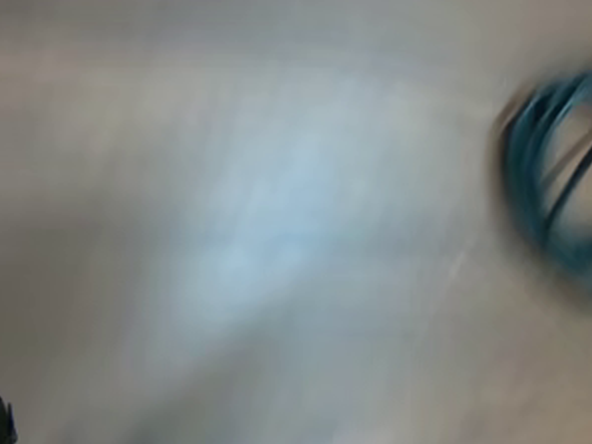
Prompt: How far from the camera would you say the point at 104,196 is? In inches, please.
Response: 10.9in.

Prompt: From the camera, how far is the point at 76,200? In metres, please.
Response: 0.276m.

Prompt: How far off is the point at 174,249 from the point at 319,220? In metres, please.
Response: 0.065m.

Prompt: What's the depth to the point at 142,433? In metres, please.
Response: 0.278m.

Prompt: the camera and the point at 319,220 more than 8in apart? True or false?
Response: True.

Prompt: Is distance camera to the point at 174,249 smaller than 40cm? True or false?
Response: True.

